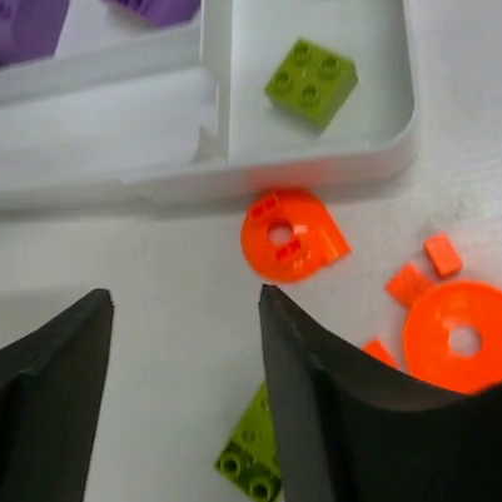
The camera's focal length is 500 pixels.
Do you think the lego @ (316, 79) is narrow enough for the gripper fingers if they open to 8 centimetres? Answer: Yes.
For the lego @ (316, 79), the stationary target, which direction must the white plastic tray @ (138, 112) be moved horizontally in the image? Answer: Right.
